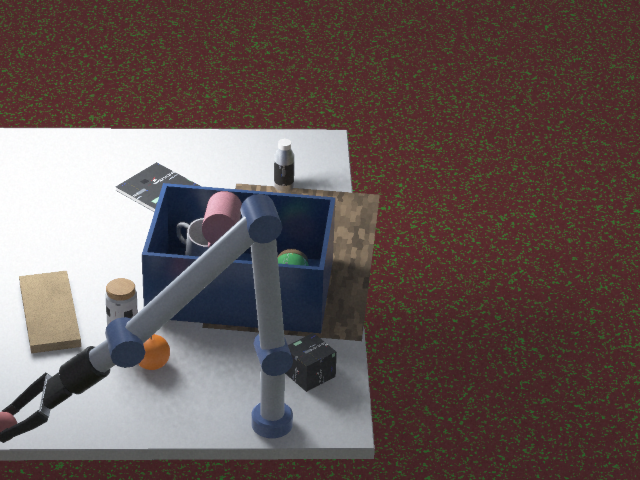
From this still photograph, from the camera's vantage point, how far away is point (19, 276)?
380.1 centimetres

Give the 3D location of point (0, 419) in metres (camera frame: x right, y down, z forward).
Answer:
(-0.599, 0.336, 3.280)

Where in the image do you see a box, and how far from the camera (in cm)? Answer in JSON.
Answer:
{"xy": [311, 362], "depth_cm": 352.9}

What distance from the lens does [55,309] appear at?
3715 mm

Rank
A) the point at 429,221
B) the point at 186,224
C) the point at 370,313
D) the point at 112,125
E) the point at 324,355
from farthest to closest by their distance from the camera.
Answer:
the point at 112,125
the point at 429,221
the point at 370,313
the point at 186,224
the point at 324,355

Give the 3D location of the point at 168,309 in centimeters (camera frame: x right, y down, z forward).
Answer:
(-27.1, 12.4, 313.2)

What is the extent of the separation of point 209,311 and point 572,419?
1301 mm

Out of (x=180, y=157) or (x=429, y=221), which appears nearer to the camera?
(x=180, y=157)

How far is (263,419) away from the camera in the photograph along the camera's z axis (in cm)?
344.1

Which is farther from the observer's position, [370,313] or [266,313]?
[370,313]

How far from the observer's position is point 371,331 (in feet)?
15.93

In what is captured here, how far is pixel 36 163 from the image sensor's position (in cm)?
418.3

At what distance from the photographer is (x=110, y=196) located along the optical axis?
408.5 centimetres

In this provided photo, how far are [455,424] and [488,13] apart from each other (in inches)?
85.74

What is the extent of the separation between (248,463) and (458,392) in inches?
24.39

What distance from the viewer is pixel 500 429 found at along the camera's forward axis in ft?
14.94

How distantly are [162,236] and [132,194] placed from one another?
10.97 inches

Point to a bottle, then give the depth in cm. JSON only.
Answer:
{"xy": [284, 166], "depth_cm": 407.9}

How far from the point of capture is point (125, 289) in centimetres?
359.2
